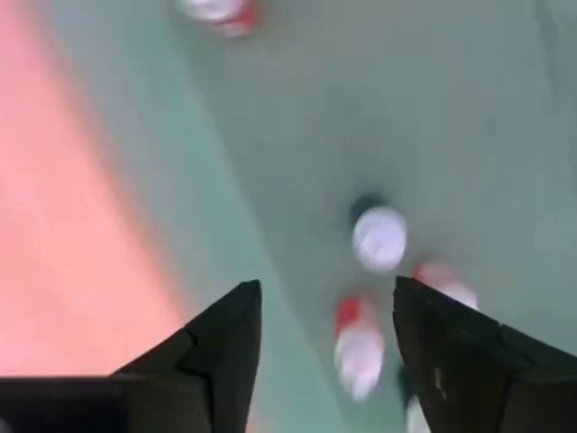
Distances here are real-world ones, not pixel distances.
d(the spot at <311, 60>, the spot at <356, 181>): 0.052 m
distance the spot at <254, 202> to the spot at <527, 257>: 0.121 m
lens-to-spot at <35, 89> distance: 0.171 m
the spot at <51, 223> depth: 0.188 m
viewer distance to the spot at <527, 257>: 0.166 m
